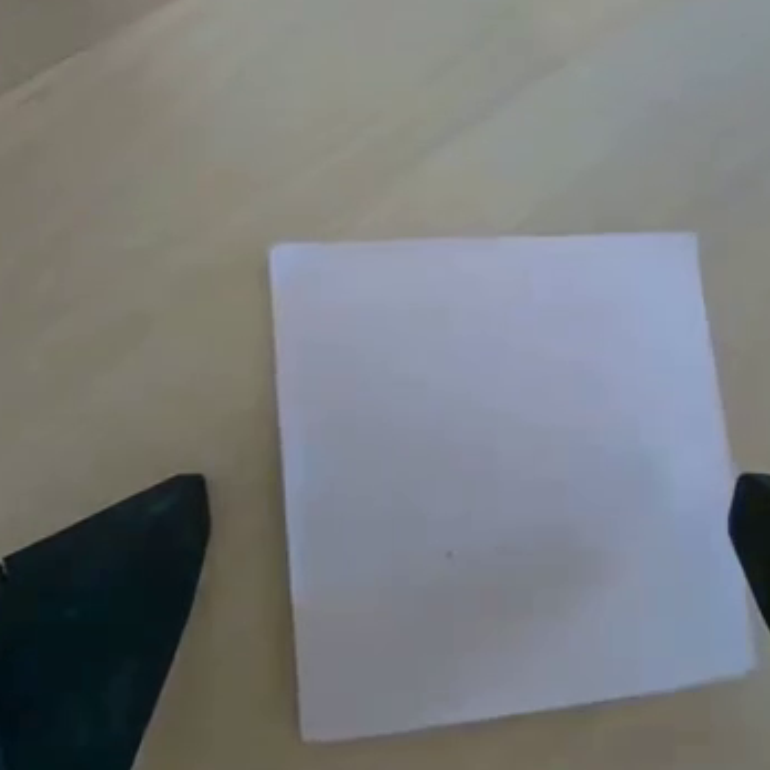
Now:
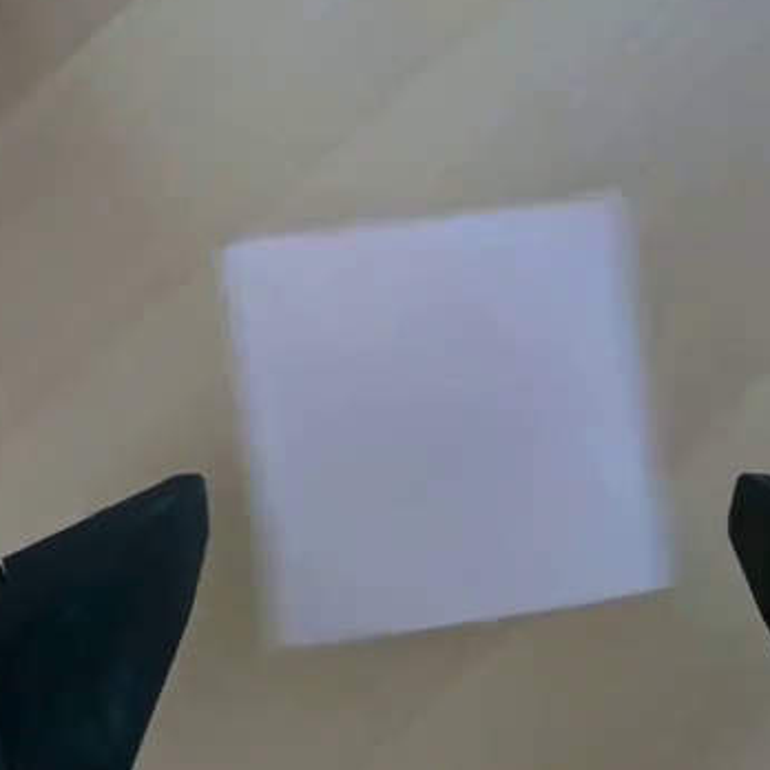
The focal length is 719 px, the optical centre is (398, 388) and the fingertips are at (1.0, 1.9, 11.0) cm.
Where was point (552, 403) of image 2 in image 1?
[628, 448]
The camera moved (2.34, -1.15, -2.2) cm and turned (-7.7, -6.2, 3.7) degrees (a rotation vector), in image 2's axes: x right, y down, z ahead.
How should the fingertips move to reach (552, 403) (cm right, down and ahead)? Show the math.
Same point in image 1: (628, 448)
Lens distortion: small
Without the rotation = (628, 448) rotated by (7.7, 6.2, -3.7) degrees = (717, 333)
Parallax in x = 717 − 552 = 165 px
Pixels from centre = 717 − 398 = 319 px
Depth = (focal length × move right − pixels from centre × move ahead) ÷ parallax = (719 × 2.34 − 319 × (-2.2)) ÷ 165 = (1682.46 − (-701.8)) ÷ 165 = 2384.26 ÷ 165 = 14.5 cm
Right of the camera = (x − centre x) × depth ÷ focal length = (552 − 398) × 14.5 ÷ 719 = 3.1 cm
Down from the camera = (y − centre y) × depth ÷ focal length = (403 − 388) × 14.5 ÷ 719 = 0.3 cm
Offset = (right, down, depth) − fingertips = (3.1, 0.3, 14.5) − (1.0, 1.9, 11.0) = (2.1, -1.6, 3.5) cm
Between the fingers? no
